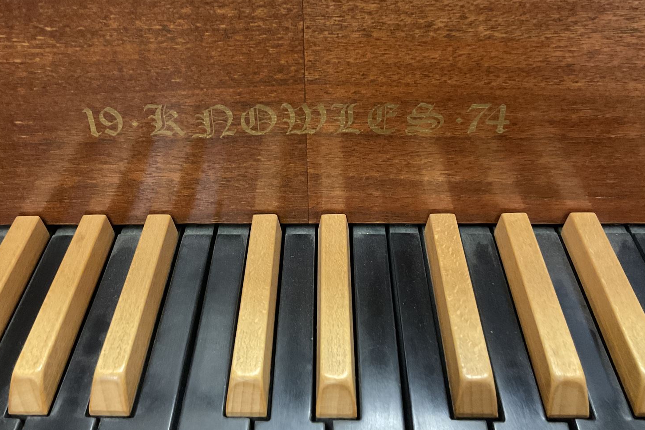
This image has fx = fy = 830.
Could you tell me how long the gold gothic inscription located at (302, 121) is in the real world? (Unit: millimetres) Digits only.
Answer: 161
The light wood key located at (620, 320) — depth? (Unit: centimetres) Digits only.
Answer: 29.2
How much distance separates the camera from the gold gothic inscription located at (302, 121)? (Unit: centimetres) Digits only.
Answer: 32.1
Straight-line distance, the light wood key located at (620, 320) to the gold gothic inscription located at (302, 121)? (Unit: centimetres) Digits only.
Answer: 13.5
